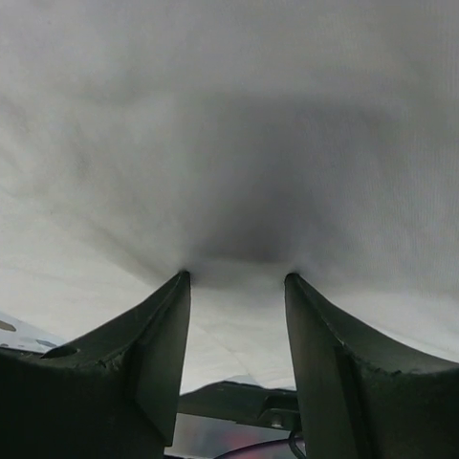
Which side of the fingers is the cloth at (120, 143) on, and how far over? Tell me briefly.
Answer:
The left/right gap between the gripper fingers and the cloth at (120, 143) measures 3.1 centimetres left.
